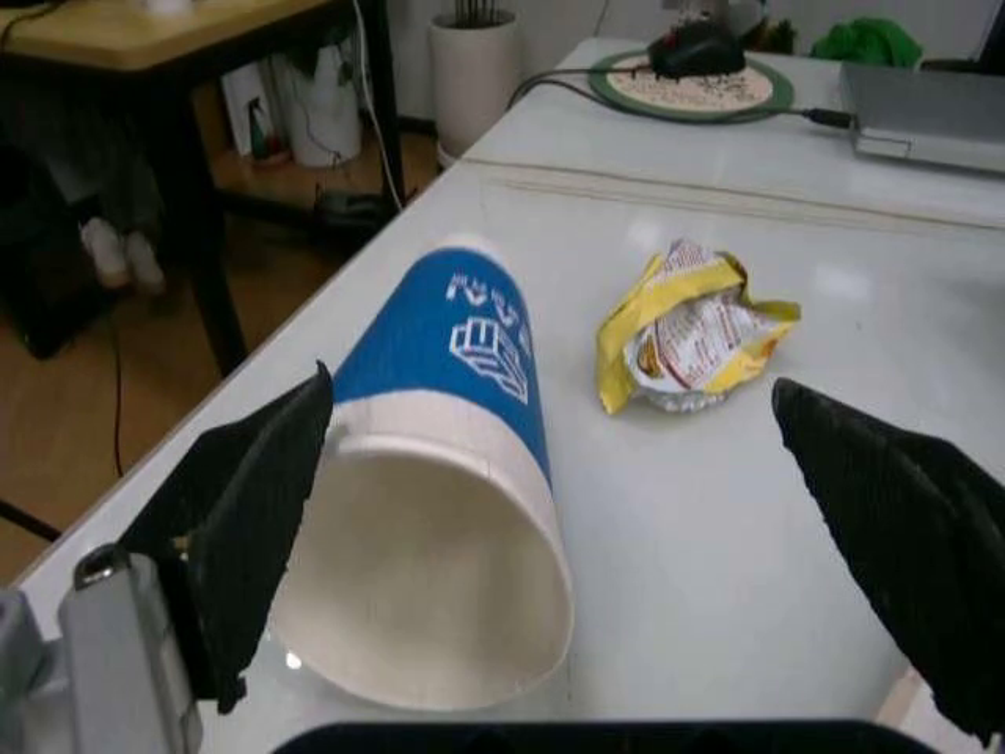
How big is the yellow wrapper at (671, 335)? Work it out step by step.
Actual span ≈ 6.5 cm
Endpoints: (622, 299), (737, 384)
Span in the image = √((737 - 622)² + (384 - 299)²) = 143 px
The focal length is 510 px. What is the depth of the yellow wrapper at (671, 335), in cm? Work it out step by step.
Distance = focal length × actual span / span in the image = 510 × 6.5 / 143 = 23.2 cm
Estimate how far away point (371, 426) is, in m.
0.124
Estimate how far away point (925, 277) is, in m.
0.310
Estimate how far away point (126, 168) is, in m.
1.605
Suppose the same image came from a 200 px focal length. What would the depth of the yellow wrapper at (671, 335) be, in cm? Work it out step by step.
Distance = focal length × actual span / span in the image = 200 × 6.5 / 143 = 9.1 cm
